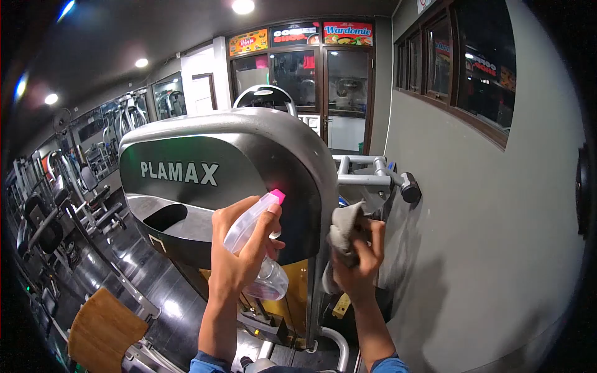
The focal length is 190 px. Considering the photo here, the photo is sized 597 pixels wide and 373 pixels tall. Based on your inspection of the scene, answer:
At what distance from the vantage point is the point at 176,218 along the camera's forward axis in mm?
317

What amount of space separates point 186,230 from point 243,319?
85.6 centimetres

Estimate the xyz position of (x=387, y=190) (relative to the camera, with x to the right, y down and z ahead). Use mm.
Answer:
(442, -2, 878)

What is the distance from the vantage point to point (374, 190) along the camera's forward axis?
36.09 inches

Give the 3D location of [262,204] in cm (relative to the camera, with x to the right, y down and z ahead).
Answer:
(-3.7, 1.4, 19.9)

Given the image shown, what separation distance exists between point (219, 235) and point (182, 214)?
0.207 metres

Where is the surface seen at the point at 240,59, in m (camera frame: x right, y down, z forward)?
(-0.863, -1.955, 2.255)

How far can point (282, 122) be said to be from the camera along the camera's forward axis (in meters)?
0.237

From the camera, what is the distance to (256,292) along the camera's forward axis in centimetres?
25.9

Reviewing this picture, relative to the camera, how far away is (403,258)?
958mm

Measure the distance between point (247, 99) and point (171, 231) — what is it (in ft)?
5.104

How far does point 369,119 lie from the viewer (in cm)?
216.8

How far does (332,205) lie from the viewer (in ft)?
0.973

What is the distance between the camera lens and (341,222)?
237 millimetres

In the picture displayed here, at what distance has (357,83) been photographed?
3499 mm
